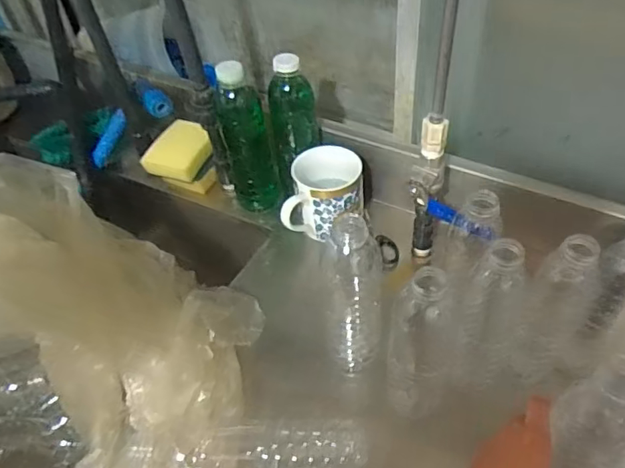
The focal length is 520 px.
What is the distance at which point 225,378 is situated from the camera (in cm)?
54.7

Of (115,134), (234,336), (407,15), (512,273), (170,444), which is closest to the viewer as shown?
(512,273)

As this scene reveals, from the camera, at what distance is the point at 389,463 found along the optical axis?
1.656 ft

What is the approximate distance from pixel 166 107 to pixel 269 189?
19.1cm

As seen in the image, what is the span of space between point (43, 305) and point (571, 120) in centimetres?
61.5

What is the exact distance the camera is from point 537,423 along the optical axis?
1.225ft

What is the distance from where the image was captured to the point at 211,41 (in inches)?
35.73

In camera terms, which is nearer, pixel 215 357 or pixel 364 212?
pixel 215 357

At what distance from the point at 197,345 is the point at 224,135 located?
0.282m

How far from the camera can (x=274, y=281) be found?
75.4 centimetres

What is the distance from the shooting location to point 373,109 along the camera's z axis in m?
0.827

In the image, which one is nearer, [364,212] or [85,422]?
[85,422]

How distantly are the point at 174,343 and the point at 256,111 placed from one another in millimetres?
300

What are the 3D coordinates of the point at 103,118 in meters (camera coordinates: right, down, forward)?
(-0.317, -0.174, 0.886)

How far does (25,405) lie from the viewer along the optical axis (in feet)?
2.119

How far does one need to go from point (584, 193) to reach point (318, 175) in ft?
1.157

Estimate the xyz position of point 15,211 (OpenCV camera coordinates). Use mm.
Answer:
(-274, -18, 540)

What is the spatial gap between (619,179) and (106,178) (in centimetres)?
74.2

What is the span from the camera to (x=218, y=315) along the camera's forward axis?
1.903 feet

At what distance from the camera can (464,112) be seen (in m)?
0.677

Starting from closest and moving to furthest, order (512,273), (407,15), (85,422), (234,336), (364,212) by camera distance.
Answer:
1. (512,273)
2. (85,422)
3. (234,336)
4. (407,15)
5. (364,212)

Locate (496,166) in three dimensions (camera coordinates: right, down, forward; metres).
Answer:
(0.246, -0.091, 0.673)

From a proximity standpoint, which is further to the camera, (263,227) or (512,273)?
(263,227)
